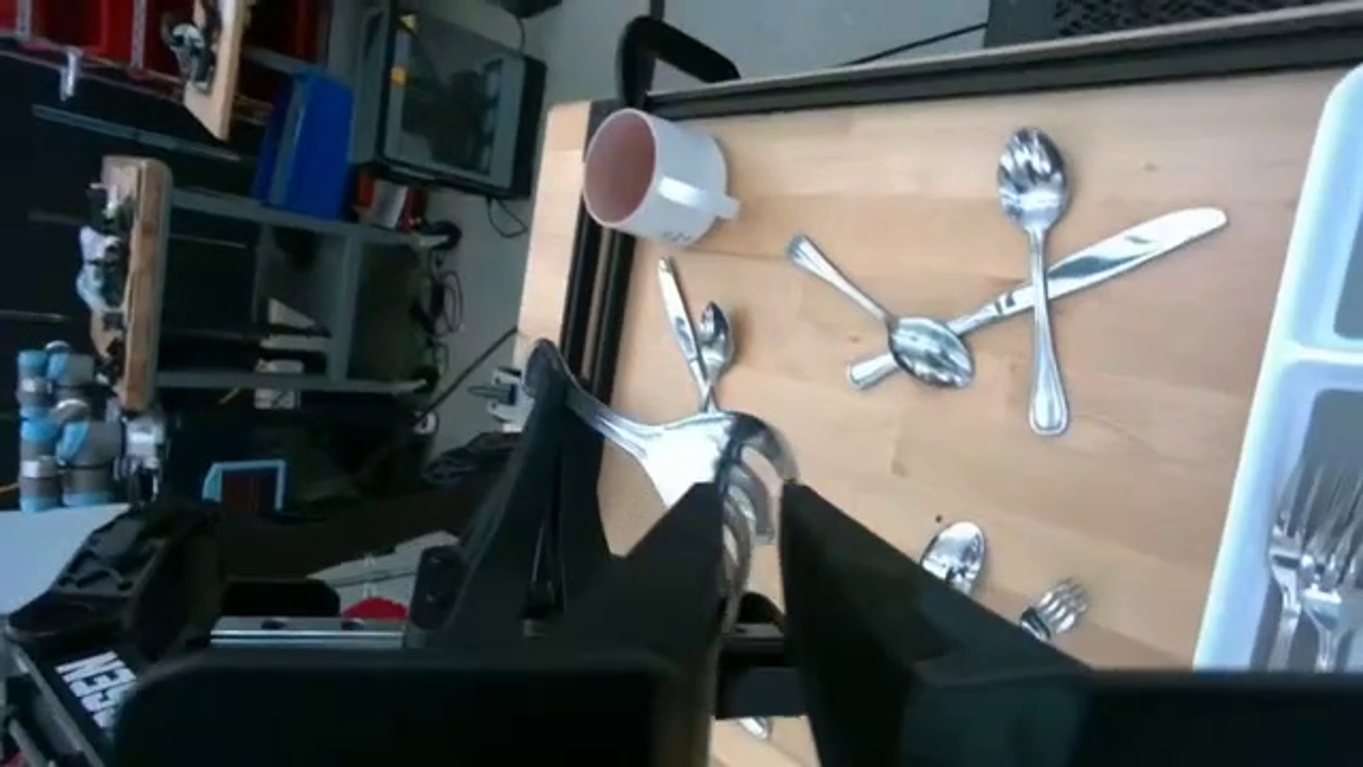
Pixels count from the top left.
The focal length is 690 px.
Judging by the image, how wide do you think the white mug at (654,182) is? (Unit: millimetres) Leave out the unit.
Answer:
92
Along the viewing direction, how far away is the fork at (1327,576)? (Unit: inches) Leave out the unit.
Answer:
12.2
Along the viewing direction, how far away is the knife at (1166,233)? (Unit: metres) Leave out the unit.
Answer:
0.368
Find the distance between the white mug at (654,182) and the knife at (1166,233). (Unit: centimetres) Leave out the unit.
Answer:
33.3
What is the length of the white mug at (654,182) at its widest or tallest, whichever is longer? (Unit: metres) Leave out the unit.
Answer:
0.138
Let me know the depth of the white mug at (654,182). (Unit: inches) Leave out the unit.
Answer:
20.8
